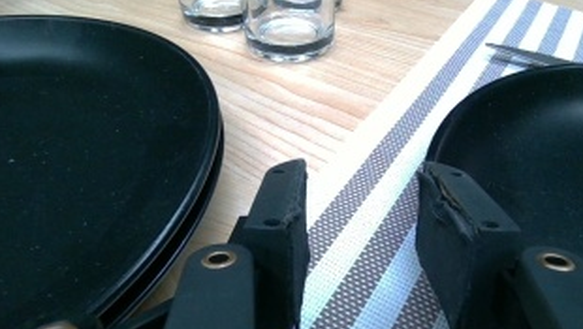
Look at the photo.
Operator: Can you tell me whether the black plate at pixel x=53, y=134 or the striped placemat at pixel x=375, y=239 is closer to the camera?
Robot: the striped placemat
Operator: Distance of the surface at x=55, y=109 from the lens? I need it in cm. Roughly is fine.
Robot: 20cm
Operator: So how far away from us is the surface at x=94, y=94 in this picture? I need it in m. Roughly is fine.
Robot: 0.20m
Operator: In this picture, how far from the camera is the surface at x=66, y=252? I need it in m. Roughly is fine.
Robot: 0.14m
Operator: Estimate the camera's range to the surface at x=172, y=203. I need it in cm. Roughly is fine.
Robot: 13cm
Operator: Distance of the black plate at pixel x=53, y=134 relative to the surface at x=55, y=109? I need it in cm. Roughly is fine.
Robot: 2cm
